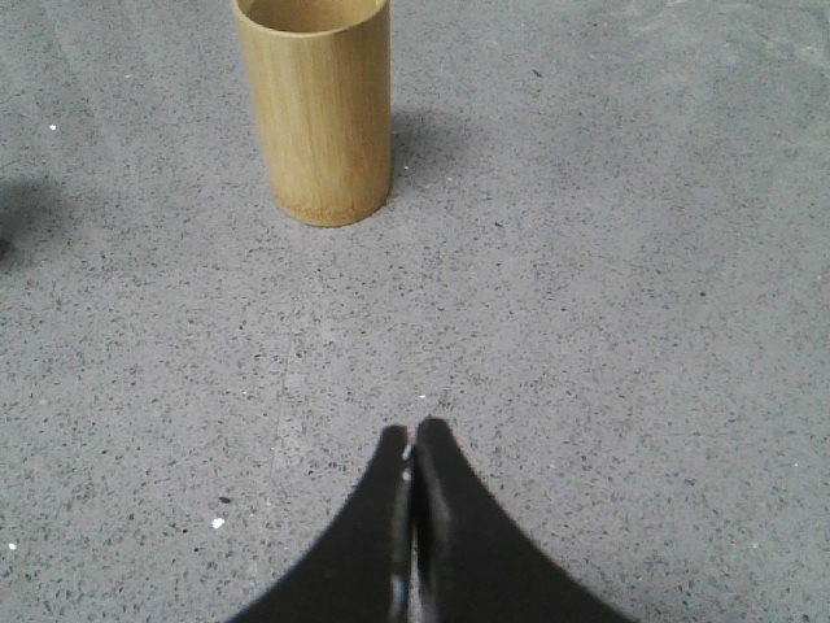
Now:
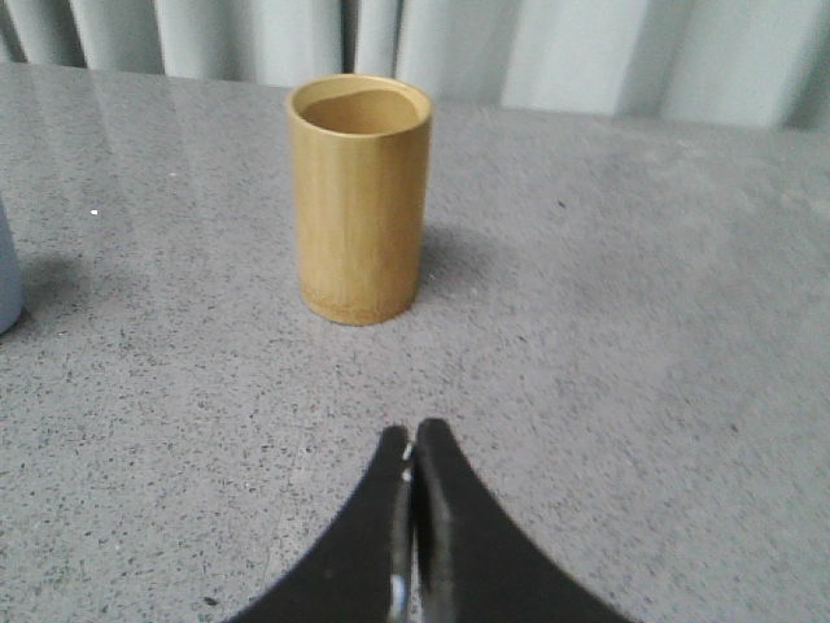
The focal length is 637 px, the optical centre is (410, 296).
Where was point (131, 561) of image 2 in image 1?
[148, 472]
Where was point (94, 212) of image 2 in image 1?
[52, 127]
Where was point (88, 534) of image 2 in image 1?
[105, 452]
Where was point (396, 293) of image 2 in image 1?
[369, 192]
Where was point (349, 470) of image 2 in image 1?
[339, 370]
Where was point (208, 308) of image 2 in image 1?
[183, 221]
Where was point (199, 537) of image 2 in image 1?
[206, 445]
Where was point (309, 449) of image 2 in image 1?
[299, 354]
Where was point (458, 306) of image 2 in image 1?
[434, 197]
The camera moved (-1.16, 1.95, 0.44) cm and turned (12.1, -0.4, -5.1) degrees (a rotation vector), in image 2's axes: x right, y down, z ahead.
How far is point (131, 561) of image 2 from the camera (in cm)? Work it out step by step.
In image 1: (148, 472)
Lens distortion: small
Without the rotation = (148, 472) rotated by (-12.1, 0.4, 5.1) degrees = (110, 600)
Disparity in y = 600 − 561 = 39 px
Pixels from centre = 600 − 296 = 304 px
Depth = (focal length × move down − pixels from centre × move ahead) ÷ disparity = (637 × 1.95 − 304 × 0.44) ÷ 39 = (1242.15 − 133.76) ÷ 39 = 1108.39 ÷ 39 = 28.4 cm
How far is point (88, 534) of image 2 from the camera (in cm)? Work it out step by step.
In image 1: (105, 452)
Lens distortion: small
Without the rotation = (105, 452) rotated by (-12.1, 0.4, 5.1) degrees = (68, 573)
Disparity in y = 573 − 534 = 39 px
Pixels from centre = 573 − 296 = 277 px
Depth = (focal length × move down − pixels from centre × move ahead) ÷ disparity = (637 × 1.95 − 277 × 0.44) ÷ 39 = (1242.15 − 121.88) ÷ 39 = 1120.27 ÷ 39 = 28.7 cm
